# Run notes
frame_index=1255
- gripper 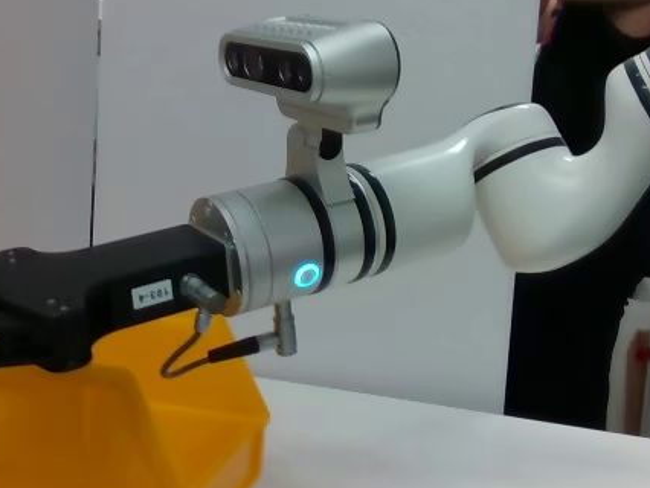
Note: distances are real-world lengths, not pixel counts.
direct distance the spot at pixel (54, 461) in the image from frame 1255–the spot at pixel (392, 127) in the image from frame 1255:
47.0cm
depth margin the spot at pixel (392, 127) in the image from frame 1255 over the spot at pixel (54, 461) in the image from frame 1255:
37.4cm
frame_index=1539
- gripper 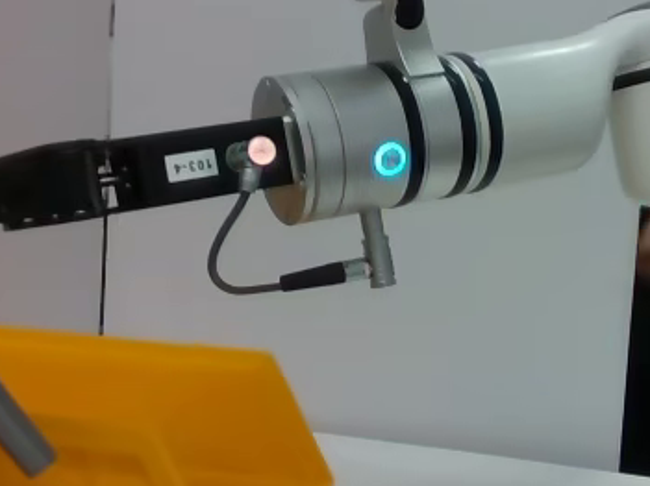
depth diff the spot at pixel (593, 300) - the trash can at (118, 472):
37.4cm
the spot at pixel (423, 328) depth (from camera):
83.1cm
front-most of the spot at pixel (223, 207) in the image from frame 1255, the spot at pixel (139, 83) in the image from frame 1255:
The spot at pixel (223, 207) in the image from frame 1255
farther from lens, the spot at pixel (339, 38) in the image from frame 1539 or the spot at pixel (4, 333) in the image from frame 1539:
The spot at pixel (339, 38) in the image from frame 1539
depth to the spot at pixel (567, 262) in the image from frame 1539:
80.1cm
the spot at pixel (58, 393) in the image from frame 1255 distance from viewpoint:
44.6cm
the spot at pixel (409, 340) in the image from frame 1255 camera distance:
84.9cm
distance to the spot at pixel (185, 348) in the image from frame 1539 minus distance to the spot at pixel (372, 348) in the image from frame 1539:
-28.8cm
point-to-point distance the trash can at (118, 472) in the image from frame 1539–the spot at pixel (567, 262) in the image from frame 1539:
45.7cm
